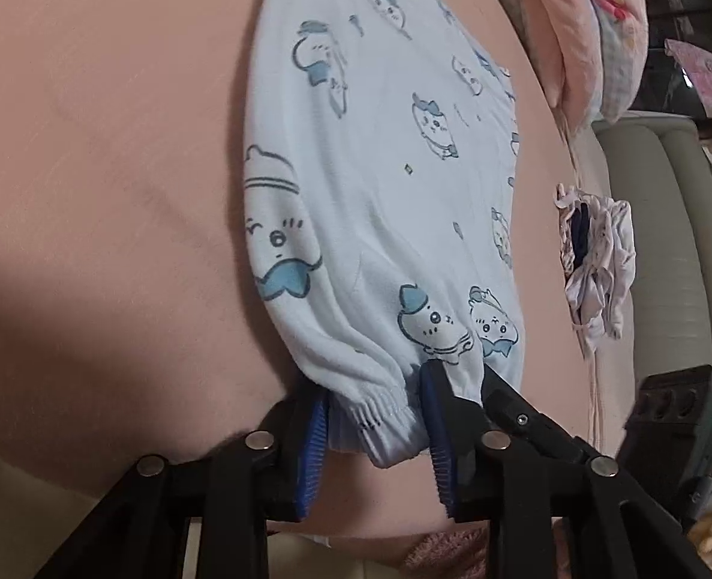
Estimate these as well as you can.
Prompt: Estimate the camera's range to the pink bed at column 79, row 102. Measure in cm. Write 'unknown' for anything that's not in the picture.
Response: 6.8 centimeters

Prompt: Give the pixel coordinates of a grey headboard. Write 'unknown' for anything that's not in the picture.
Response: column 673, row 253

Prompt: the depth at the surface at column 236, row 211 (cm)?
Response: 10.6 centimeters

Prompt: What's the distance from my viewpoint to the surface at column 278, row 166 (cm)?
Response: 10.7 centimeters

